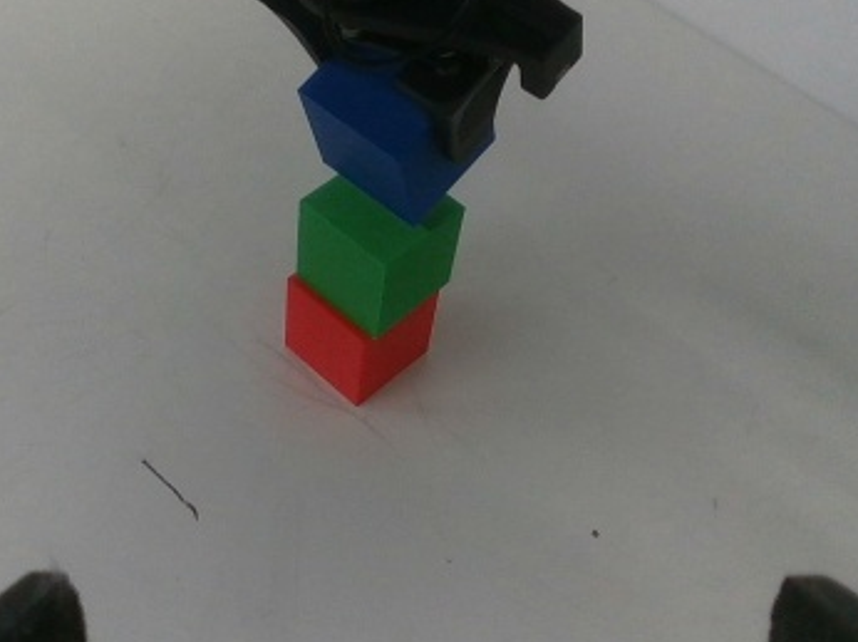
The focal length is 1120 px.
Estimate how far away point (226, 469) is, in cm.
49.3
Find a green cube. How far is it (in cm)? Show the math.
Pixel: (375, 261)
Endpoints: (299, 248), (451, 273)
Size in the image = sqrt((451 - 299)^2 + (273 - 248)^2) = 154 px
Real size: about 6.6 cm
Depth = focal length * real size / size in the image = 1120 * 6.6 / 154 = 48.0 cm
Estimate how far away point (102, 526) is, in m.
0.471
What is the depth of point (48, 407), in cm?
50.4
